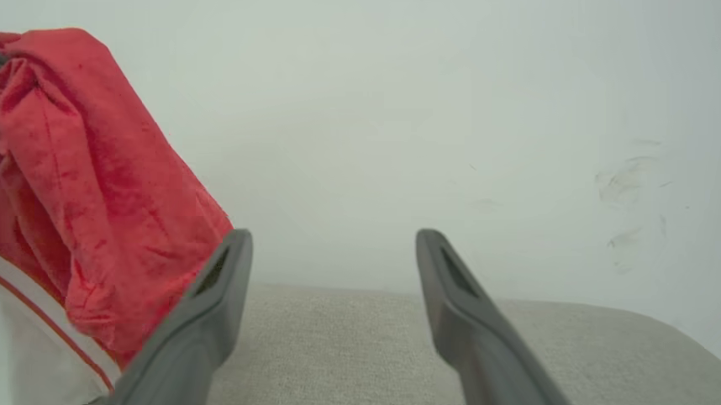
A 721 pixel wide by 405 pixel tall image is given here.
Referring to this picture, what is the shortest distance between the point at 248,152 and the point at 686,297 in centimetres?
72.0

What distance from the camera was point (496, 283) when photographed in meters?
0.655

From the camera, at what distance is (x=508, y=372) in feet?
0.222

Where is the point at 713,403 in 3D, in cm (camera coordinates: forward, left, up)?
(34.0, -29.4, -16.7)

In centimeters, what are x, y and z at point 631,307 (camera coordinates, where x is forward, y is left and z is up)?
(66.3, -43.0, -16.6)

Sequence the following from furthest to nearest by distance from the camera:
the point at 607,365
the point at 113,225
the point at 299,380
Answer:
the point at 607,365 > the point at 299,380 > the point at 113,225

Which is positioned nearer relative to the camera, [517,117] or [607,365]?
[607,365]

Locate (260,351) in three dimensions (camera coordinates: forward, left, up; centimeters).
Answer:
(35.0, 8.8, -13.2)

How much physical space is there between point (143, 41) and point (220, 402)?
520 millimetres

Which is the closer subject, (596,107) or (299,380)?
(299,380)

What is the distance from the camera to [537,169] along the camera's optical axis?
0.608 metres

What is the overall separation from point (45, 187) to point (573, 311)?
1.680 feet

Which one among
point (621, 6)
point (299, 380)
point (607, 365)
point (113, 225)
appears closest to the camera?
point (113, 225)

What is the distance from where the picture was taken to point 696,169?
59.9 centimetres

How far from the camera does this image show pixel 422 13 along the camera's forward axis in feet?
1.823

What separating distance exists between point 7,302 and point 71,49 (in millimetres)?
150

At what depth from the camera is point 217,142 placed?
23.98 inches

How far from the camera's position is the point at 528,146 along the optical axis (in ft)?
1.966

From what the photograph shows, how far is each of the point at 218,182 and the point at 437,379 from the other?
444 millimetres

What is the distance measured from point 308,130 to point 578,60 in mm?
377

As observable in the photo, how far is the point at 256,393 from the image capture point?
301mm

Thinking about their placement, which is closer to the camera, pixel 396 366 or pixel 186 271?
pixel 186 271

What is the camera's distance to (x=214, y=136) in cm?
60.6
